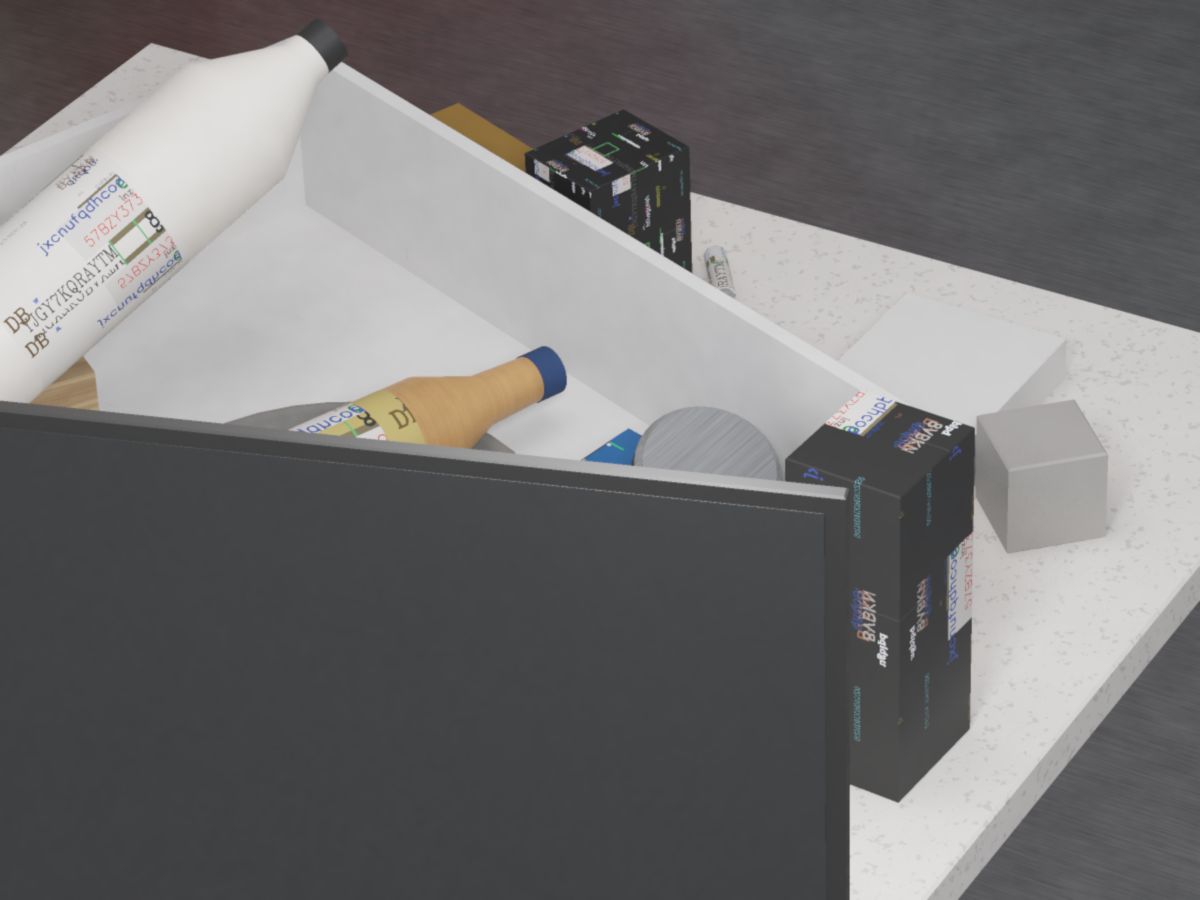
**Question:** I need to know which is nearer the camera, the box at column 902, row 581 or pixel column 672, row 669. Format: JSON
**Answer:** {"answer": "pixel column 672, row 669"}

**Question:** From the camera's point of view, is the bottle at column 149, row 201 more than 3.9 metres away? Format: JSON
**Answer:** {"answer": false}

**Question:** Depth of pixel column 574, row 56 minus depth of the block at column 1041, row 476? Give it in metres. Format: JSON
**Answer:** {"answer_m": 1.92}

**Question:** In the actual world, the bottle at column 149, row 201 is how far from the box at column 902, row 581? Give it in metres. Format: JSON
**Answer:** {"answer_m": 0.55}

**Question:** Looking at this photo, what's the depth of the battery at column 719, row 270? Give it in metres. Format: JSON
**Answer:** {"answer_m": 2.88}

